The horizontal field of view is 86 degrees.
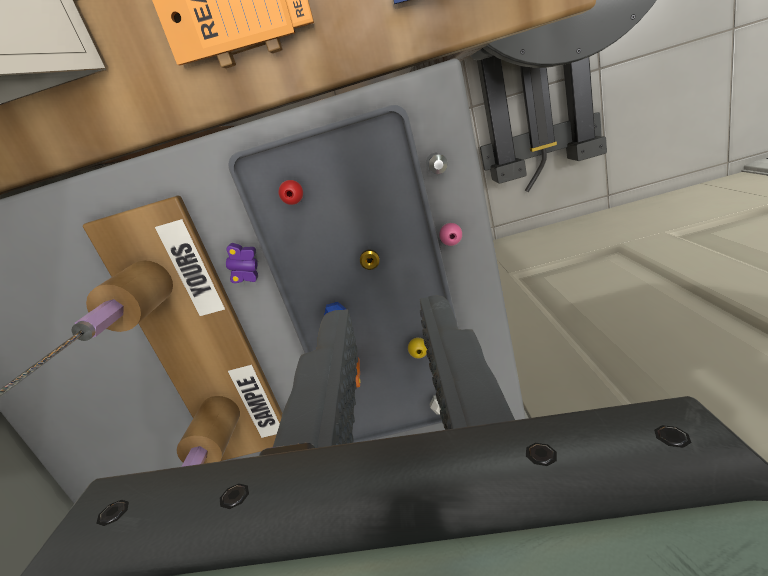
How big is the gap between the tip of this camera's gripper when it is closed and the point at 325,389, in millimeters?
55

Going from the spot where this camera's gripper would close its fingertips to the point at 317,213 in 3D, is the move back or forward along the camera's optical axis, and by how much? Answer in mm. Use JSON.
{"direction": "forward", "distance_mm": 121}

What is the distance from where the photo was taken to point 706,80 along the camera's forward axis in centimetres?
97.7

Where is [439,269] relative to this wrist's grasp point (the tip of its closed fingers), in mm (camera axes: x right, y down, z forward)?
(39, -28, 135)

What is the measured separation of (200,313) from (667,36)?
45.85 inches

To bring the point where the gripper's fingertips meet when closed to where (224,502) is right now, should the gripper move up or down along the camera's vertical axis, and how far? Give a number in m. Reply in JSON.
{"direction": "down", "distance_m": 0.020}

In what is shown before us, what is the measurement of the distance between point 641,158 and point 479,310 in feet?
3.225

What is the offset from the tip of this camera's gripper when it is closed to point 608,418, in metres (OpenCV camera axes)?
(0.037, 0.008, -0.092)

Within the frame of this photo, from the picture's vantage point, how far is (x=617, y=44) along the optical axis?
0.942m

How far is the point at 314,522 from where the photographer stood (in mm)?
61

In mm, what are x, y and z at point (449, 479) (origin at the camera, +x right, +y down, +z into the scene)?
(10, 30, 65)

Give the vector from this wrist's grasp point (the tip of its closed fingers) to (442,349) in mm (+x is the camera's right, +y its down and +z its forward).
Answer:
(16, 3, -40)

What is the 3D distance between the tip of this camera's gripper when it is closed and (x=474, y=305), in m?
0.170

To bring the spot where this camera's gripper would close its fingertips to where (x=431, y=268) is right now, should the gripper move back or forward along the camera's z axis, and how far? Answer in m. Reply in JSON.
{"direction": "forward", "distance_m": 0.138}

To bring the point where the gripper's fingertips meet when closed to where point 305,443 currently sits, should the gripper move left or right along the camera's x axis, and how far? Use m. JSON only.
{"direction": "left", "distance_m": 0.019}

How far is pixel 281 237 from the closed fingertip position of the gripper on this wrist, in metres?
0.154

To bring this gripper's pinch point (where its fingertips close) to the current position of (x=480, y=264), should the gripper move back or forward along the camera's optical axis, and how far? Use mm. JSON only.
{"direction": "forward", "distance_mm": 143}

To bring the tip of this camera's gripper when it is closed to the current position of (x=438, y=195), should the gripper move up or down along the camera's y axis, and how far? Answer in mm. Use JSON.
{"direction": "up", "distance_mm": 79}

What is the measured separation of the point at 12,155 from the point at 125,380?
18.0 cm

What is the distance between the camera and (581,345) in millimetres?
623
